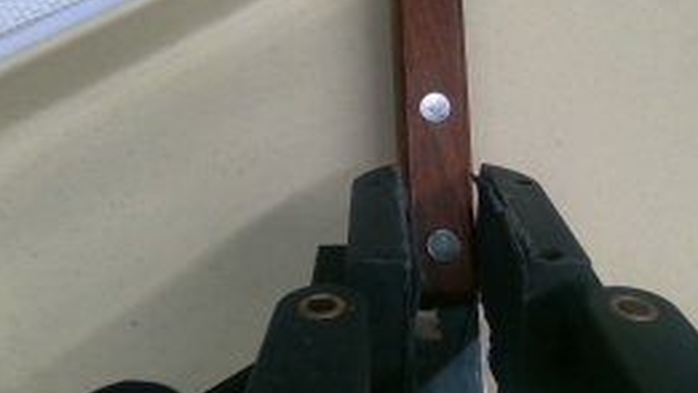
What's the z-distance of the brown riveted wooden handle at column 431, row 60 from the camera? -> About 9.7 cm from the camera.
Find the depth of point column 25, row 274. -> Close to 11.2 cm.
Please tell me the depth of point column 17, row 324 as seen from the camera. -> Point column 17, row 324 sits about 10.9 cm away.
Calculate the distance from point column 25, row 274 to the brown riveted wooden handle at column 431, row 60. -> Close to 8.4 cm.
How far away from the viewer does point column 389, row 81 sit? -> Point column 389, row 81 sits about 13.5 cm away.
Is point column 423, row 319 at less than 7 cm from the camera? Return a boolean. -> False
